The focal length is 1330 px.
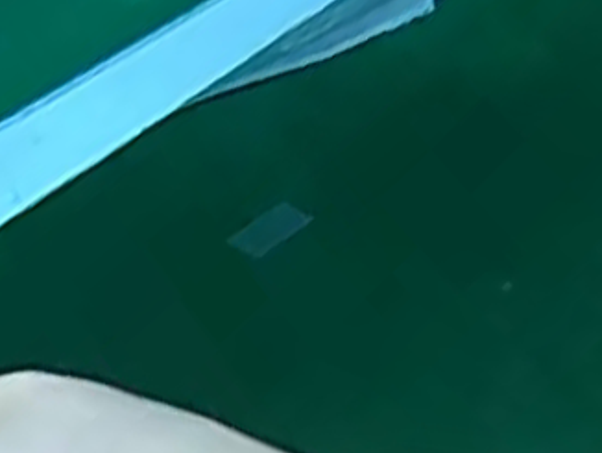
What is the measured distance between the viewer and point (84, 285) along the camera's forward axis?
0.449 metres

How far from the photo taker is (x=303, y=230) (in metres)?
0.482

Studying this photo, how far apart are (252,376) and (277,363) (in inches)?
0.40

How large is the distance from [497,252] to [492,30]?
19.8cm

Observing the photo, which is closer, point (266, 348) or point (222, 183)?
point (266, 348)

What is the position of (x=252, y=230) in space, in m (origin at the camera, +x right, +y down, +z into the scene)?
(-0.018, 0.001, 0.483)

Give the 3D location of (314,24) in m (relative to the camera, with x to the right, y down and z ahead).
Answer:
(0.006, -0.092, 0.603)

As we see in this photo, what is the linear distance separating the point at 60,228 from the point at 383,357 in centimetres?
12.0

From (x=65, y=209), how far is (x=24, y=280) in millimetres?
32

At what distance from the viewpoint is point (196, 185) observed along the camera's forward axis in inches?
19.62

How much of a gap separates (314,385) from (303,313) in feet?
0.085

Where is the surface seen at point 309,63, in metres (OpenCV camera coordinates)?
(0.004, -0.070, 0.570)

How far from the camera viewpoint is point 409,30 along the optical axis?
61.8 centimetres

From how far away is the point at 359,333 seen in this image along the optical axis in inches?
18.21

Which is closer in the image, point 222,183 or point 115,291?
point 115,291

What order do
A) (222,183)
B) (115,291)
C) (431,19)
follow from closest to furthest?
1. (115,291)
2. (222,183)
3. (431,19)

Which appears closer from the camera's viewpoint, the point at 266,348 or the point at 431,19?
the point at 266,348

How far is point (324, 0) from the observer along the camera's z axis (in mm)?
614

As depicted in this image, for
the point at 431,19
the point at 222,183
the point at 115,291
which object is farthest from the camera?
the point at 431,19

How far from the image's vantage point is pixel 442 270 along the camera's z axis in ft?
1.578

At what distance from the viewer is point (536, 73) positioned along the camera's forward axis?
640 mm

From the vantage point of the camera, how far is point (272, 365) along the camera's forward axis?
449mm

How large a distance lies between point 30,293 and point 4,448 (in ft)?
0.888
